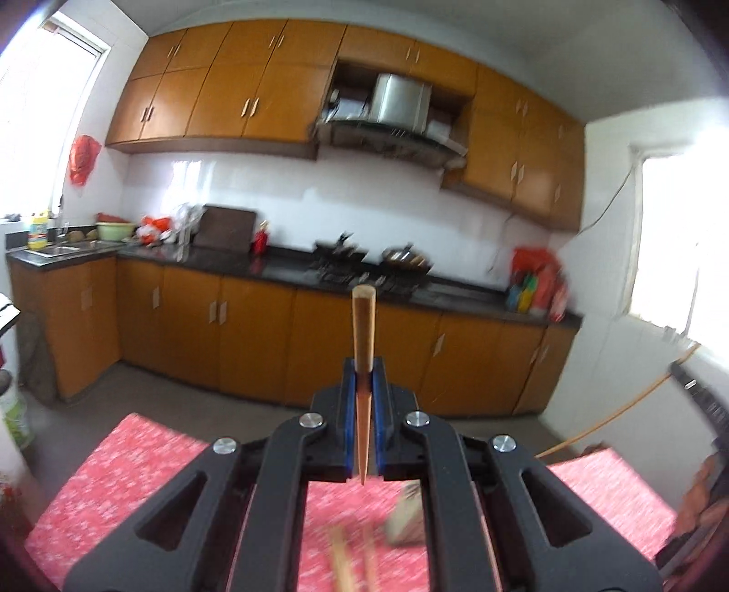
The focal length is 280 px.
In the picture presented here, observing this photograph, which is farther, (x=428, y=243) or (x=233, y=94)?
(x=428, y=243)

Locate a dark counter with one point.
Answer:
(282, 268)

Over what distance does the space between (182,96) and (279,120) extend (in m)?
0.731

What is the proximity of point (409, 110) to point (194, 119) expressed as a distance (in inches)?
50.06

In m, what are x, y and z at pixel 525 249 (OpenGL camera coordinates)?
(1.245, 0.369, -1.881)

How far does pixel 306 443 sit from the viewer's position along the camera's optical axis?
0.068m

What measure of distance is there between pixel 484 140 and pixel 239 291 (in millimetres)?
1617

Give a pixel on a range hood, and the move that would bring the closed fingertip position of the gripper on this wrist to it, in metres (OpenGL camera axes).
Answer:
(396, 118), offset (0.190, 1.058, -1.233)

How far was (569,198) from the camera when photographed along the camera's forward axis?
60.47 inches

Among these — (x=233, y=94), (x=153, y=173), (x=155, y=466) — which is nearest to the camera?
(x=155, y=466)

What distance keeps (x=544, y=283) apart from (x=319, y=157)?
1.740m

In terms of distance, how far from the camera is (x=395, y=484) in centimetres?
40.2

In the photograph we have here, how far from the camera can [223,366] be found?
4.321 feet

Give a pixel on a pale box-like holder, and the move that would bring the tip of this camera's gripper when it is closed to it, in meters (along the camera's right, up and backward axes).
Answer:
(403, 514), offset (0.048, -0.226, -0.128)

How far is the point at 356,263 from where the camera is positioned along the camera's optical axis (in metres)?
1.532

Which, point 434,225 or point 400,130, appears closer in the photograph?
point 400,130

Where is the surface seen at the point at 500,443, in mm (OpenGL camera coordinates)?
(38, -41, -63)

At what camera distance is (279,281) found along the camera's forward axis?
1253 mm

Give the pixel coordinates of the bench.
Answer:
[114, 478]

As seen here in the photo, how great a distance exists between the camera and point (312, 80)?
1207 mm

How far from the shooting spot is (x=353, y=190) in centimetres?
172.7
